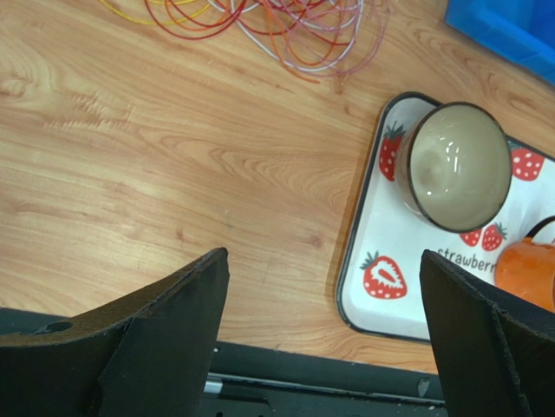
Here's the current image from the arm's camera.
I need the distance from the fingertips to the tray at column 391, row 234. Round it. Write numbers in words.
eleven inches
Still short of the orange mug after the jaws advance 7.8 inches straight ahead? True or false?
false
Looking at the image, is the orange mug situated on the gripper's left or right?
right
